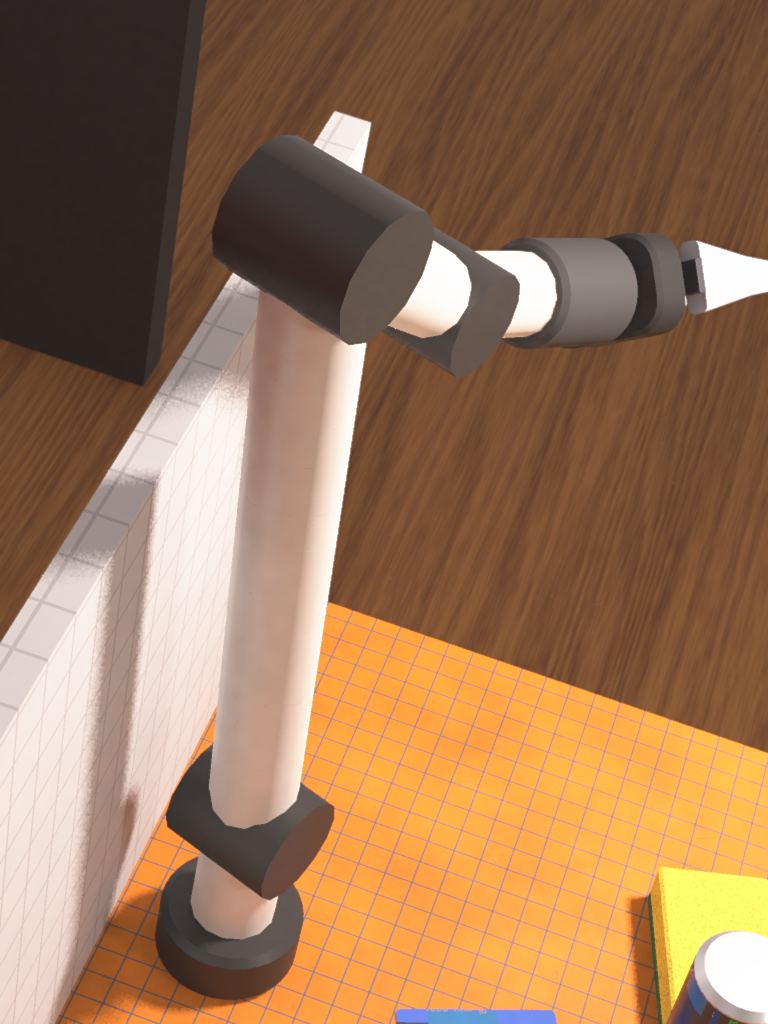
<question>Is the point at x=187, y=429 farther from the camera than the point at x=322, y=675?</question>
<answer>No</answer>
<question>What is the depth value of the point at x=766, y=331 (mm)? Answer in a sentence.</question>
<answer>The camera sees the point at x=766, y=331 at a depth of 2886mm.</answer>
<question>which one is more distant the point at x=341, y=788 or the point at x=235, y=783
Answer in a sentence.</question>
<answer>Of the point at x=341, y=788 and the point at x=235, y=783, the one sitting further away is the point at x=341, y=788.</answer>
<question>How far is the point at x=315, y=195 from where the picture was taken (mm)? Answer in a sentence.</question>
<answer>Along the camera's viewing axis, the point at x=315, y=195 is 841mm out.</answer>
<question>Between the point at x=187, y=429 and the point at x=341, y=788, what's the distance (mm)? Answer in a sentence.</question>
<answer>The vector from the point at x=187, y=429 to the point at x=341, y=788 has a length of 364mm.</answer>
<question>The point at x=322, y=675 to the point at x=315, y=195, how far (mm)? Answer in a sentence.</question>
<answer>Measured in 3D, the distance from the point at x=322, y=675 to the point at x=315, y=195 is 563mm.</answer>
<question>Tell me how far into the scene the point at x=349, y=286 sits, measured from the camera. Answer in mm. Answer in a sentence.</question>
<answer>Relative to the camera, the point at x=349, y=286 sits at a depth of 832mm.</answer>
